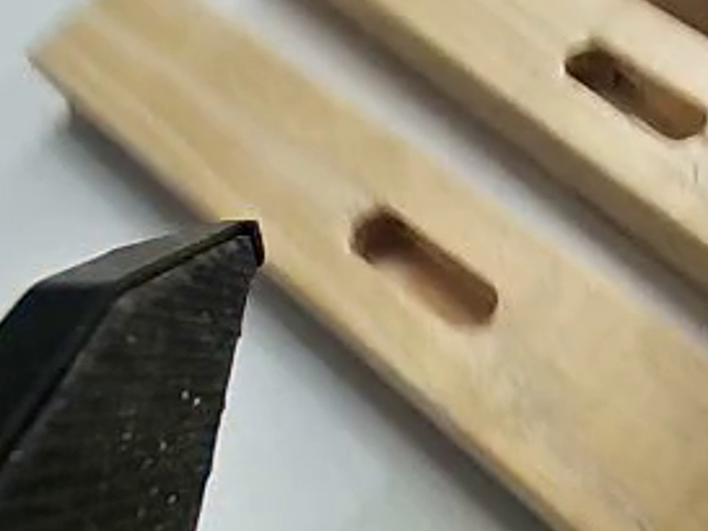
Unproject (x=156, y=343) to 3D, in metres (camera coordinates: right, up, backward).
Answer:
(-0.018, -0.007, -0.079)

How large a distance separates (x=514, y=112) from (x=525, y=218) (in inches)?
0.83

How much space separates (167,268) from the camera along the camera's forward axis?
8.1 cm

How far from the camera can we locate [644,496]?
116mm

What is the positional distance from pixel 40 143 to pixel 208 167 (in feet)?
0.150

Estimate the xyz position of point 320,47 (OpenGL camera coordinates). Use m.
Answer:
(-0.008, 0.050, -0.179)

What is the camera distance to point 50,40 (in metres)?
0.184

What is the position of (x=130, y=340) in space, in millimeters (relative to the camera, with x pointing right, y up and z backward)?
(-19, -6, -74)

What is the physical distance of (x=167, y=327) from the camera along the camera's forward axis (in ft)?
0.264

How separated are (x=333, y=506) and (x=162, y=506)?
61mm

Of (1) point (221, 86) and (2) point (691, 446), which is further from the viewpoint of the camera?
(1) point (221, 86)

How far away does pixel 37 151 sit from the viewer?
0.595ft

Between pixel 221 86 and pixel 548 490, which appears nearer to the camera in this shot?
pixel 548 490

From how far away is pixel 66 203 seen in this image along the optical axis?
0.173m

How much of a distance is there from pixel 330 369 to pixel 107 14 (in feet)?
0.323

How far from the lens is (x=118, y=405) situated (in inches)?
2.82

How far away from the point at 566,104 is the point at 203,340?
0.087 metres

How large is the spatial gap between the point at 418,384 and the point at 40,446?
0.076m

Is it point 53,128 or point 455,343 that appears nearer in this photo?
point 455,343

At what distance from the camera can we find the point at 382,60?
173mm

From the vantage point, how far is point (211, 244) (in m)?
0.093
